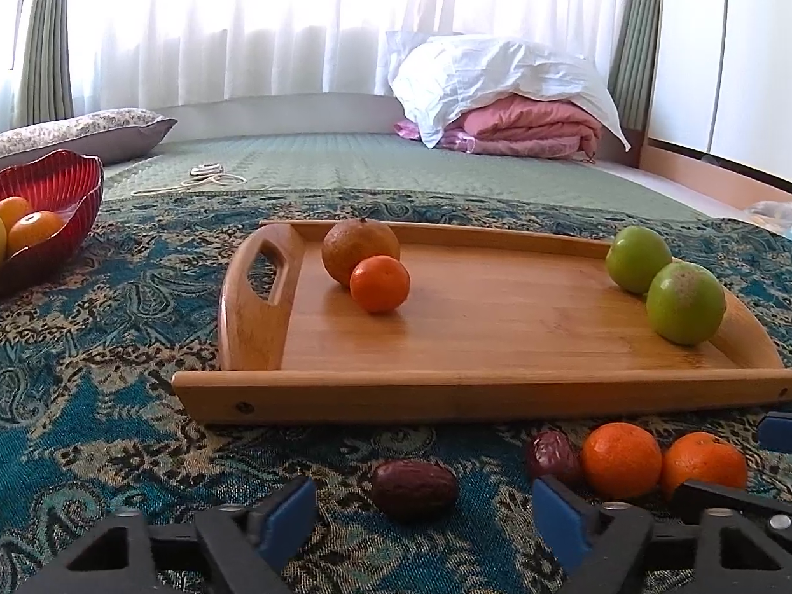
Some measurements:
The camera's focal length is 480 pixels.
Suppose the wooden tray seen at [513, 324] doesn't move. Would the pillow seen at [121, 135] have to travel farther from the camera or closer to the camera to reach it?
Closer
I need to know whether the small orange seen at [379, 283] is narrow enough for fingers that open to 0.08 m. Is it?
Yes
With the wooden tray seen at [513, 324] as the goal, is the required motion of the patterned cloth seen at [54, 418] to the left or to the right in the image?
Right
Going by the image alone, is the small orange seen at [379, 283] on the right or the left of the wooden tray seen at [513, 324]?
Left
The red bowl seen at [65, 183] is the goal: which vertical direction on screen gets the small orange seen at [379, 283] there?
Up
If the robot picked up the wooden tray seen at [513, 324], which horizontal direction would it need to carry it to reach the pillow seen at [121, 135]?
Left
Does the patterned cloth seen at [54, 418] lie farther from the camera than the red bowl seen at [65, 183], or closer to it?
Closer
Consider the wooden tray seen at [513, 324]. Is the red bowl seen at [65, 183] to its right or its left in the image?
Left
